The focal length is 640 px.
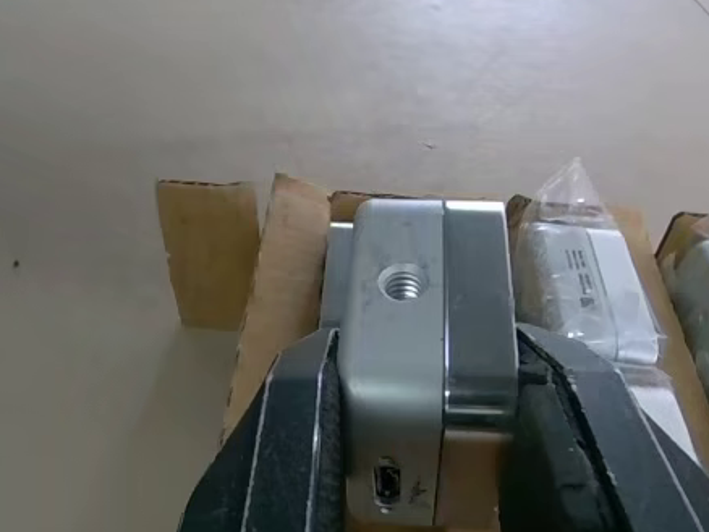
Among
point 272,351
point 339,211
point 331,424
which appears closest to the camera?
point 331,424

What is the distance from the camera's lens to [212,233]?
14.8 cm

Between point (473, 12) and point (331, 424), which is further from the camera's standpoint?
point (473, 12)

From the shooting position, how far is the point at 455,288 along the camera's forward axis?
0.087m

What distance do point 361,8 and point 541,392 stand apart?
27.0 centimetres

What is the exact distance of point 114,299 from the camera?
7.03 inches

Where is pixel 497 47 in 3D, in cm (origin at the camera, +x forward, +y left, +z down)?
(28.8, -6.4, -9.7)

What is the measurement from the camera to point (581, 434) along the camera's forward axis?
0.065 meters

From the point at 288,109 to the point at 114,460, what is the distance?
0.149m

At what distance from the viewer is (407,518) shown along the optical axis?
0.293 ft

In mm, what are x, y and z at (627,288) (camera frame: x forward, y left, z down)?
(137, -59, 5)

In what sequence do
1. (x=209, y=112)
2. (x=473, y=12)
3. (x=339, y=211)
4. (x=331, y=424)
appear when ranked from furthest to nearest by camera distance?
1. (x=473, y=12)
2. (x=209, y=112)
3. (x=339, y=211)
4. (x=331, y=424)

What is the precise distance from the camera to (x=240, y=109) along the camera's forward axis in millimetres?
245

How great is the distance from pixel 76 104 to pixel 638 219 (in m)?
0.200

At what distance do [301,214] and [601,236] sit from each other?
7.0cm

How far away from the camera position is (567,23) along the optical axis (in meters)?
0.308

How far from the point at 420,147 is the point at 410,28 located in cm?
9.0

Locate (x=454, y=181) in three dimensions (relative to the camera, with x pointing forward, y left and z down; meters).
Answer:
(0.221, -0.034, -0.029)

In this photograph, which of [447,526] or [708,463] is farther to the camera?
[708,463]

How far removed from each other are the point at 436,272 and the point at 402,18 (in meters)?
0.242

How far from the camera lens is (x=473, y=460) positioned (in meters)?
0.080

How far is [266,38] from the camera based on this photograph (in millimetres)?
284

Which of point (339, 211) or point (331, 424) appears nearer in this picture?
point (331, 424)
